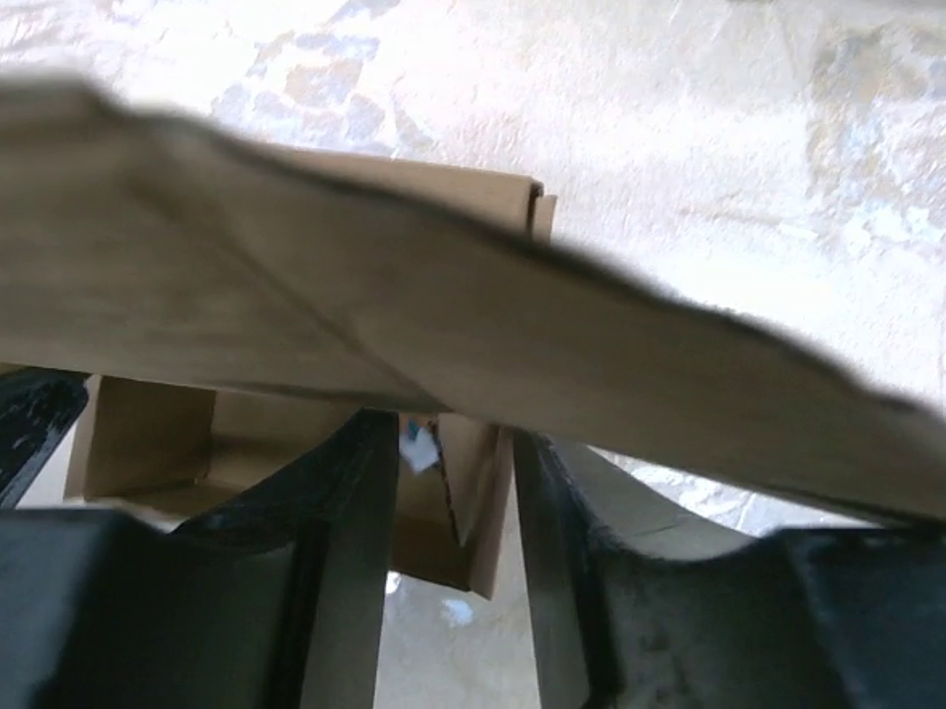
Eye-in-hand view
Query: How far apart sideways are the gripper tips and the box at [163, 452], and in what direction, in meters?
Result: 0.089 m left
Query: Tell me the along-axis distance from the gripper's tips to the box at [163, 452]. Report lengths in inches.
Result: 0.5 in
